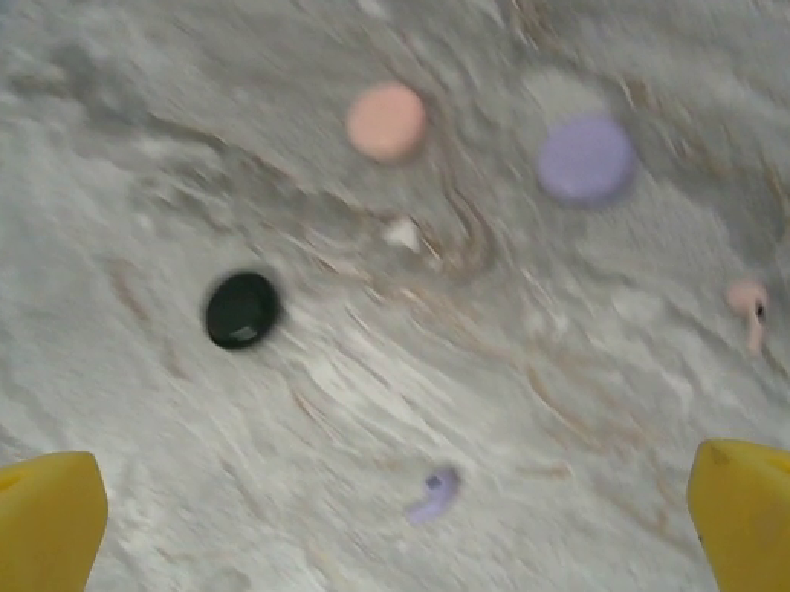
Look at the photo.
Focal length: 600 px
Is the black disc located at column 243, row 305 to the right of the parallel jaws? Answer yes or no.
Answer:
No.
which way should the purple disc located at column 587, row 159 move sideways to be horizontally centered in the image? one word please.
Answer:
left
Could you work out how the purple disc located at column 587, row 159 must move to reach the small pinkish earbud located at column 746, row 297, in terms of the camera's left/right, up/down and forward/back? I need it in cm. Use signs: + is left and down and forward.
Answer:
[-6.0, +6.8, -3.8]
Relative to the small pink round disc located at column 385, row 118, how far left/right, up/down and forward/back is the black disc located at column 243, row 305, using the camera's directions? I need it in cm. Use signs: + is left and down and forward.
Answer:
[+8.4, +11.2, -0.8]
